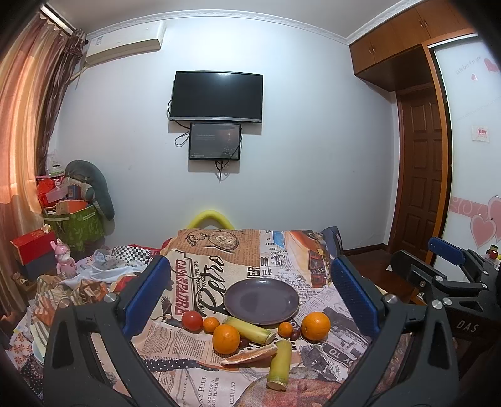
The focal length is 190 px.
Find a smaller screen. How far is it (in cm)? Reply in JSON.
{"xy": [215, 142], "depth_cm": 139.2}
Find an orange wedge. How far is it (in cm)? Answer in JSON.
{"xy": [250, 355], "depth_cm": 25.4}
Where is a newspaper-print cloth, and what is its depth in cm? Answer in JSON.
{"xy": [313, 301], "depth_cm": 45.9}
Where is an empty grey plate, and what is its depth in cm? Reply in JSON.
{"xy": [260, 301], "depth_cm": 45.9}
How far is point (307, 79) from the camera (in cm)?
150.0
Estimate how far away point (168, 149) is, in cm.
140.4
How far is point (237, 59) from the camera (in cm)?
135.7
